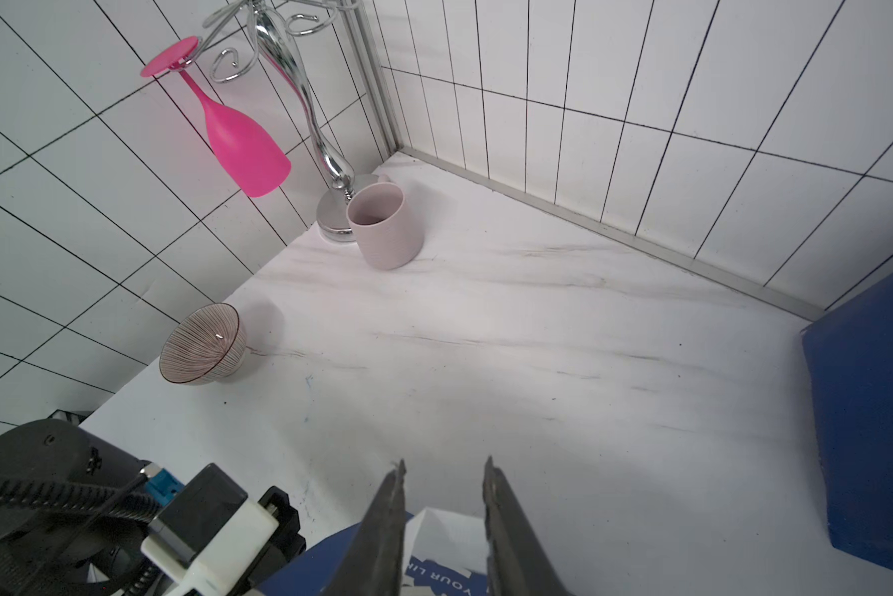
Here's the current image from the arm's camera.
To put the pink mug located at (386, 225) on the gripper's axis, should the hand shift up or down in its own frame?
Down.
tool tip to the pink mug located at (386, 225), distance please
408 mm.
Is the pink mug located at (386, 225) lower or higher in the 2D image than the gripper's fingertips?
Higher.
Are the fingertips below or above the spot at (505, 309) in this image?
Below.
